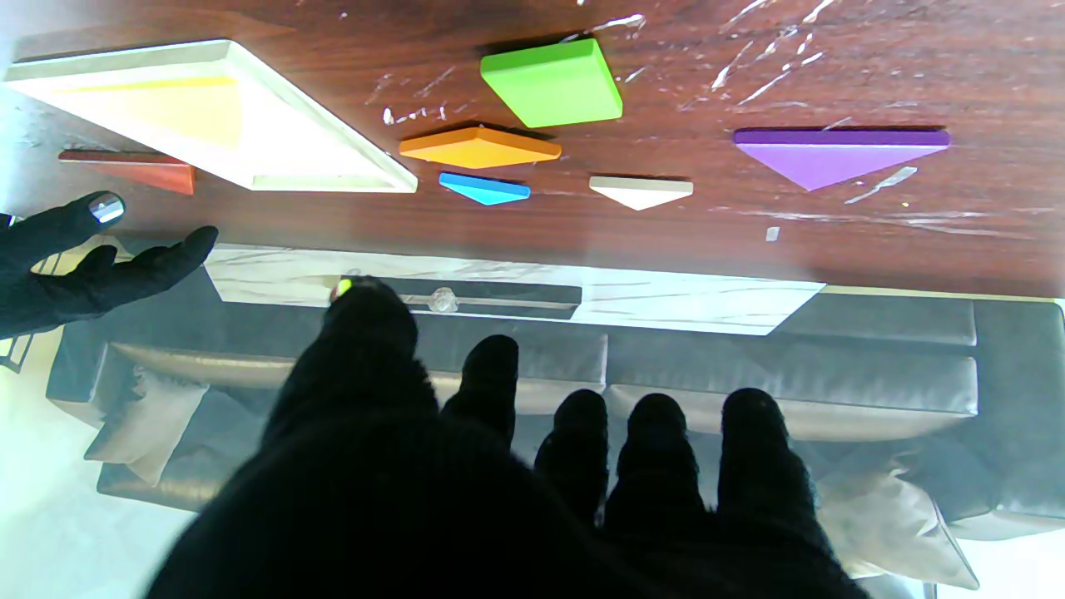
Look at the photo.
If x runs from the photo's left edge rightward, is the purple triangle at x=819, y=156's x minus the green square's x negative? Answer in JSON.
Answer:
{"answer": "no"}
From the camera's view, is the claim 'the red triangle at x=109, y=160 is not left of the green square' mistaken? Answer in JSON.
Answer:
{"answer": "yes"}
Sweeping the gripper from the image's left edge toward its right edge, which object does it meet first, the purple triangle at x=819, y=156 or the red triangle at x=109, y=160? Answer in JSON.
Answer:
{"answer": "the red triangle"}
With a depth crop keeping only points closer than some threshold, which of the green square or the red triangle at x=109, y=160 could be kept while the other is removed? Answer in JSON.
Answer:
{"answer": "the green square"}
